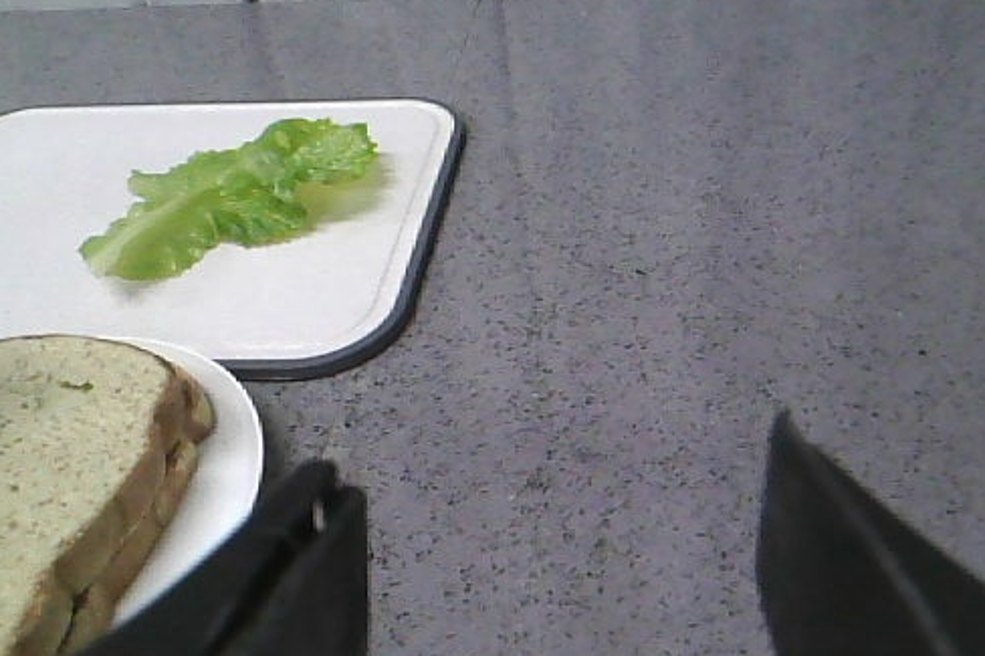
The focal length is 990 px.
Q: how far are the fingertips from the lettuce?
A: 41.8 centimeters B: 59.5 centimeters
A: 41.8 centimeters
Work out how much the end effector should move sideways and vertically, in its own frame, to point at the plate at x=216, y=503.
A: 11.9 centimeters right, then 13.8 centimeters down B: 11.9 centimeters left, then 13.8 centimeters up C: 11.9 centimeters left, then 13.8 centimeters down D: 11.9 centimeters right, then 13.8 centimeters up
C: 11.9 centimeters left, then 13.8 centimeters down
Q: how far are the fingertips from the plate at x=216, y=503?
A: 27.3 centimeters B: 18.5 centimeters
A: 27.3 centimeters
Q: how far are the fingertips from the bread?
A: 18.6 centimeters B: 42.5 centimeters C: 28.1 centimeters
C: 28.1 centimeters
